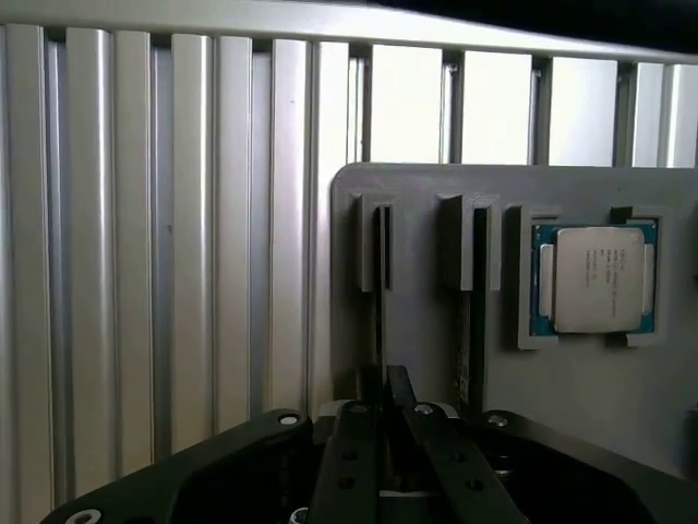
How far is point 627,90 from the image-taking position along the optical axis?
193mm

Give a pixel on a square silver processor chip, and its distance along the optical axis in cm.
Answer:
[594,278], 16.9 cm

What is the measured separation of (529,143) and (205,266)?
0.150 meters

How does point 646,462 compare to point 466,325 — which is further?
point 646,462

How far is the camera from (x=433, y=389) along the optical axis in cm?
17.9

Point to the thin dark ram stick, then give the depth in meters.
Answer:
(382, 284), 0.152 meters

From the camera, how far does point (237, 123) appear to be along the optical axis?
0.177m

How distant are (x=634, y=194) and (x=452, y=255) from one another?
3.57 inches

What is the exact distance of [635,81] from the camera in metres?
0.192

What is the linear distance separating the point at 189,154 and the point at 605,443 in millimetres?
220

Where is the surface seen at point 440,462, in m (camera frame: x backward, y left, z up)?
(-0.086, -0.018, -0.039)

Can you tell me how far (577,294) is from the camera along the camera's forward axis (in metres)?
0.169

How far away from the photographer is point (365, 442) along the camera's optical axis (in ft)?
0.314

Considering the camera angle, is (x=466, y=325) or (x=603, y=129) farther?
(x=603, y=129)

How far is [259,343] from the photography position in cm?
18.2

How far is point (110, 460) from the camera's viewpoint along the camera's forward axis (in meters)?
0.180

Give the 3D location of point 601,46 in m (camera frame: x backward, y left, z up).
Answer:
(-0.188, -0.112, 0.098)

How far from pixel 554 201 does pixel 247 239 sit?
0.130 meters
